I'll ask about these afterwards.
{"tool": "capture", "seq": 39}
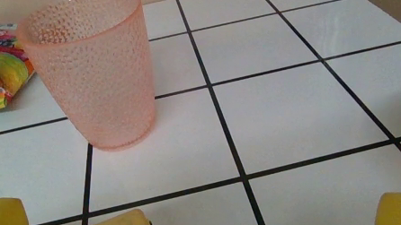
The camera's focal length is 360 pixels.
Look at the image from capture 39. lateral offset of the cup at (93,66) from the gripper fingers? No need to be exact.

Left 6 centimeters

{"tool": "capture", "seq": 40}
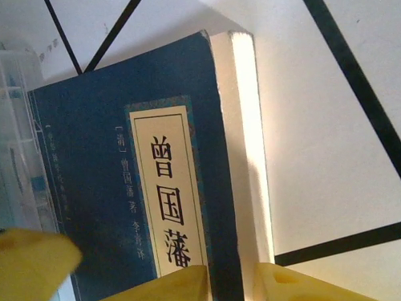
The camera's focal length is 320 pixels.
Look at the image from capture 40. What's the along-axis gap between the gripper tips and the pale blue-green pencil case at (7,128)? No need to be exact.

9 centimeters

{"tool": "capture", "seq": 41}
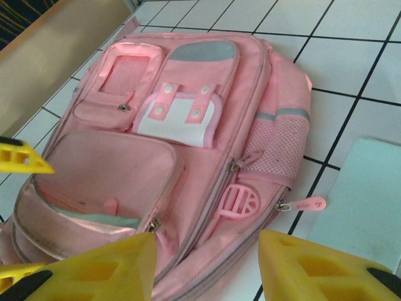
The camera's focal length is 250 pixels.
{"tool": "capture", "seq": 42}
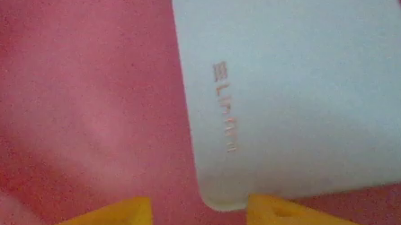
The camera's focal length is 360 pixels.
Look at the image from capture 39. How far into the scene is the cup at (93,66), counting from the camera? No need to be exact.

20 centimeters

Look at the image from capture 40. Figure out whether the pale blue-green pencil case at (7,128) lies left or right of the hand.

Left

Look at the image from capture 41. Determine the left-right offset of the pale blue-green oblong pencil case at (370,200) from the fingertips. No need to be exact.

Right 15 centimeters

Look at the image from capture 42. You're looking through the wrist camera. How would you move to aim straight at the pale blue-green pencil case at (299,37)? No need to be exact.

Right 3 centimeters and up 4 centimeters

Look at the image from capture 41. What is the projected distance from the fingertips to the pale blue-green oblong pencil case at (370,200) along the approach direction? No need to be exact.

11 centimeters

